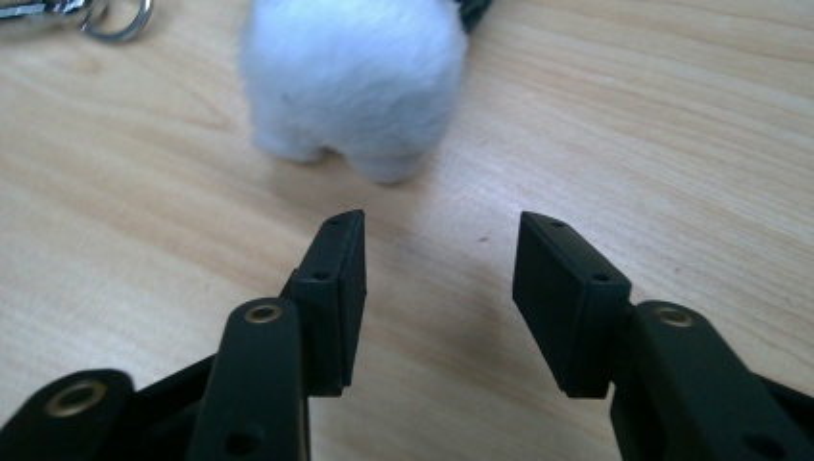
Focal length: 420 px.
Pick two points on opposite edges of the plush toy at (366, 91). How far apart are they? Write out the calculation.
Physical size ≈ 4.9 cm
Endpoints: (246, 91), (457, 91)
Apparent size = 457 - 246 = 211 px
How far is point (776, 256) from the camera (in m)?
0.123
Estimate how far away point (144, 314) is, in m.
0.113
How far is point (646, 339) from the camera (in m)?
0.064
